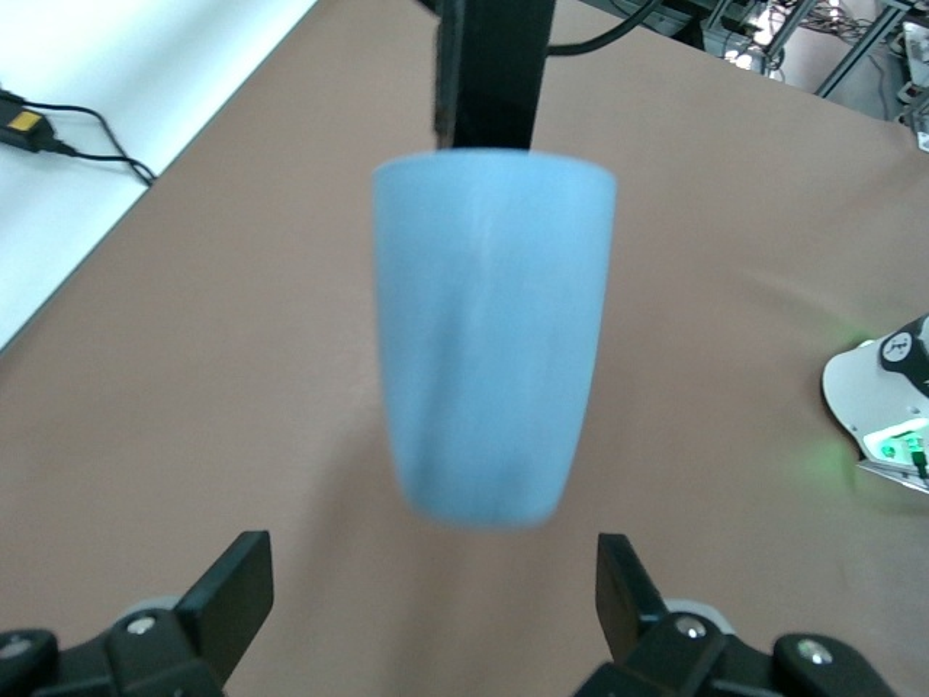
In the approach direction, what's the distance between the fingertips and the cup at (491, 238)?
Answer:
37 mm or so.
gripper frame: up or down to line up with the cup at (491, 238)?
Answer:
Move up.
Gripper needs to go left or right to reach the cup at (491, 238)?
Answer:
The cup at (491, 238)? right.
